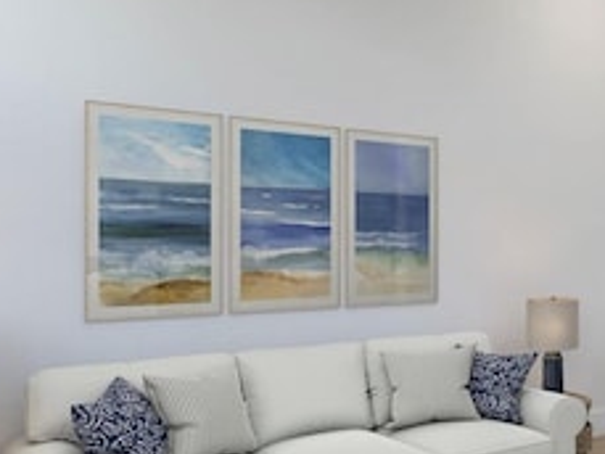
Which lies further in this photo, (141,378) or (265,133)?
(265,133)

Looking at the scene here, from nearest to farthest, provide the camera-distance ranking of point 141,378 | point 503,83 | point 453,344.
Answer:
point 141,378
point 453,344
point 503,83

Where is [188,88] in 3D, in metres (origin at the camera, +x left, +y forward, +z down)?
(0.48, 3.82, -0.63)

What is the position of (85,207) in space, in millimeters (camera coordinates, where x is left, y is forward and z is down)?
(873, 3607, -80)

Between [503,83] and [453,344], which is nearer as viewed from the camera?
[453,344]

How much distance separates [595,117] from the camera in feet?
16.3

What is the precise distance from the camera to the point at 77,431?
9.98 ft

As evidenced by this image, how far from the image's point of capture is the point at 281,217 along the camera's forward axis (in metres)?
3.99

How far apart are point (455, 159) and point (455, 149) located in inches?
2.4

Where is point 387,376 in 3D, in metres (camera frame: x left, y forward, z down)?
(-0.42, 3.78, 0.72)

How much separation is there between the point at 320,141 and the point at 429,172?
69 centimetres

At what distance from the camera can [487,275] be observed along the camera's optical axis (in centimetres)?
456

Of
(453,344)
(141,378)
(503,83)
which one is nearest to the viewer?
(141,378)

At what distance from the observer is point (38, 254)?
11.6 feet

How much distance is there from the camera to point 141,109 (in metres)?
3.71

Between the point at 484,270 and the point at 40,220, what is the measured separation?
7.74 ft

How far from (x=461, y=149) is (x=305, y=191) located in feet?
3.40

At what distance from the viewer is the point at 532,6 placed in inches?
188

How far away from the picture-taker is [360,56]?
13.9 feet

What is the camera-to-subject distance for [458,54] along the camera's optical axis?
4.52 m

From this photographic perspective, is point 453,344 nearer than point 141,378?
No

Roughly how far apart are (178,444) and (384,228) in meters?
1.65

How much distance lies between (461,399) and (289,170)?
1.41 metres
